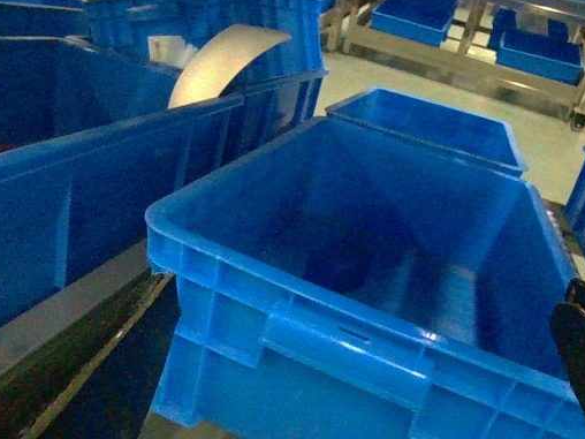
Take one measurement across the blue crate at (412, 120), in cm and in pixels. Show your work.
Actual size ≈ 31.8 cm
Edge pixels: (344, 100), (520, 152)
Size in the image = √((520 - 344)² + (152 - 100)²) = 184 px
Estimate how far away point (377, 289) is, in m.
0.595
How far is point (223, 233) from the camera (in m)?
0.439
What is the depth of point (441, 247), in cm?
68.7
